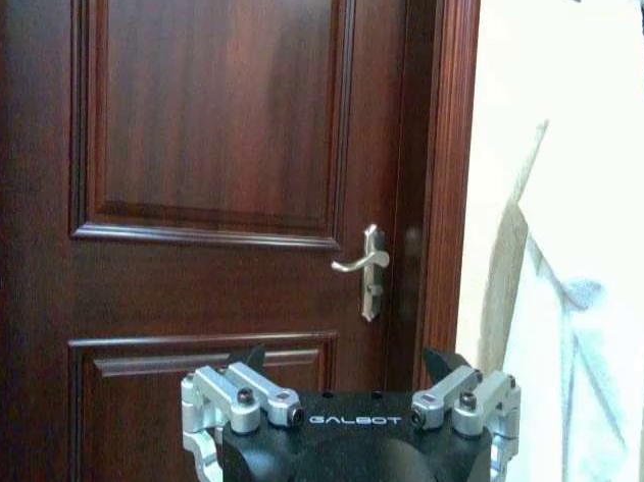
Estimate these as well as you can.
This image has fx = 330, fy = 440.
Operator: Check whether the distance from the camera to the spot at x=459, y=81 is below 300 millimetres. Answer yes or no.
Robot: No
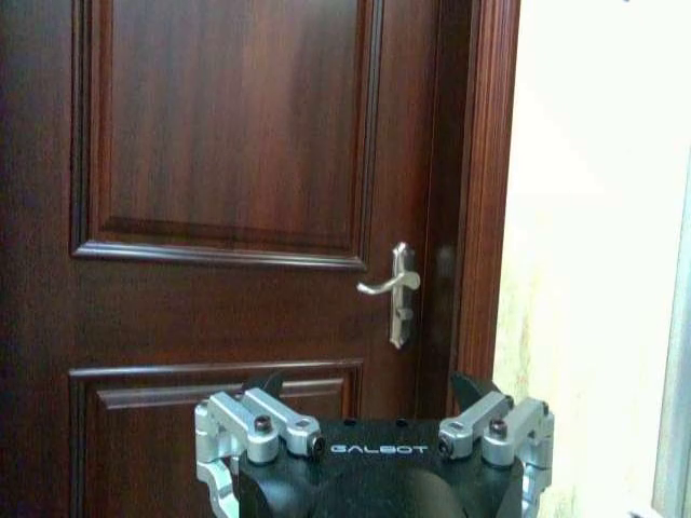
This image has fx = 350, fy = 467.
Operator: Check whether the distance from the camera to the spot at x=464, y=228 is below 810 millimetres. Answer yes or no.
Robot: Yes
